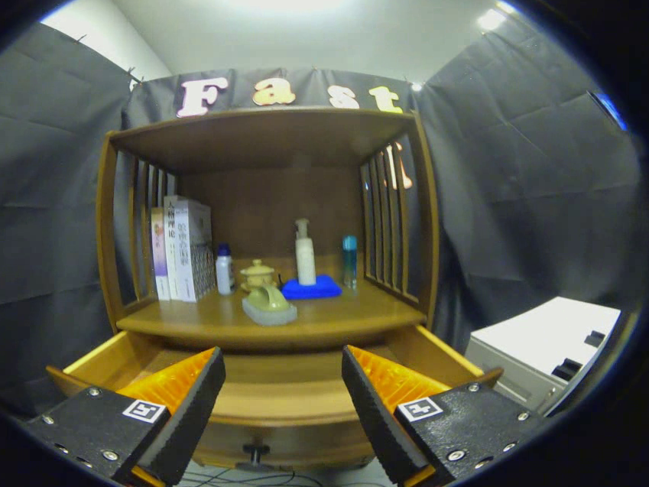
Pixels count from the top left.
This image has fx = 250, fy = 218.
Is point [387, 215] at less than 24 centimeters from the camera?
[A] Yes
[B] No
[B]
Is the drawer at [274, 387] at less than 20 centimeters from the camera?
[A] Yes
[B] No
[B]
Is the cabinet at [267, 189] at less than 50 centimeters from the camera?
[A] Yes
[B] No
[B]
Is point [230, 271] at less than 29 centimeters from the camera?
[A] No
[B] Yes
[A]
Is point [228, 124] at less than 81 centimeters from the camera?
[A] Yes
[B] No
[A]
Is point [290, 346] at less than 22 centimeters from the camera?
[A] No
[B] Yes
[A]
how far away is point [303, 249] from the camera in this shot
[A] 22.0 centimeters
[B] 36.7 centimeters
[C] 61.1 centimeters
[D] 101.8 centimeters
[C]
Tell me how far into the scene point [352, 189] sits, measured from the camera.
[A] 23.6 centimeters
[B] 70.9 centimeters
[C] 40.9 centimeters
[B]
